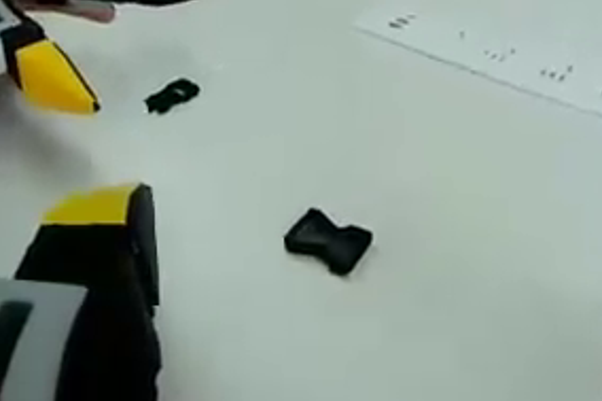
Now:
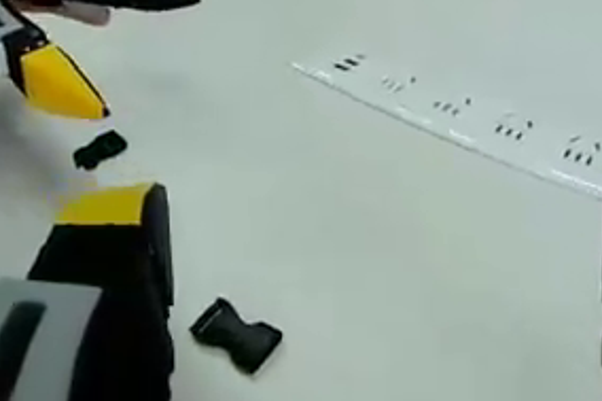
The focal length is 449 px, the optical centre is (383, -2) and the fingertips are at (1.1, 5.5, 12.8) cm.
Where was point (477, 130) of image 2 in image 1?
[522, 73]
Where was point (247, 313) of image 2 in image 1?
[337, 219]
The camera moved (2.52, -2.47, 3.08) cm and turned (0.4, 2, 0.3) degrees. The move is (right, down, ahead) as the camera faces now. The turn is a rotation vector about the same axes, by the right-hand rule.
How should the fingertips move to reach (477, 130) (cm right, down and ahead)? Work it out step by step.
In image 1: (522, 73)
Lens distortion: small
Without the rotation = (522, 73) rotated by (-0.4, -2, -0.3) degrees = (506, 75)
Parallax in y = 75 - 130 = -55 px
Pixels from centre = 75 - (-2) = 77 px
Depth = (focal length * move down - pixels from centre * move ahead) / parallax = (449 * (-2.47) - 77 * 3.08) / (-55) = (-1109.03 - 237.16) / (-55) = -1346.19 / (-55) = 24.5 cm
Right of the camera: about 5.4 cm
Down from the camera: about 7.6 cm
Offset = (right, down, depth) - fingertips = (5.4, 7.6, 24.5) - (1.1, 5.5, 12.8) = (4.3, 2.1, 11.7) cm
If I closed now, would that point be between the fingertips? no
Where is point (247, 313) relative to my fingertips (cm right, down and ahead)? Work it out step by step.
In image 1: (337, 219)
Lens distortion: too large to triangulate
Depth: about 12.8 cm
Right of the camera: about -4.9 cm
Down from the camera: about 11.4 cm
Offset = (right, down, depth) - fingertips = (-4.9, 11.4, 12.8) - (1.1, 5.5, 12.8) = (-6.0, 5.9, 0.0) cm
If I closed now, would that point be between the fingertips? no
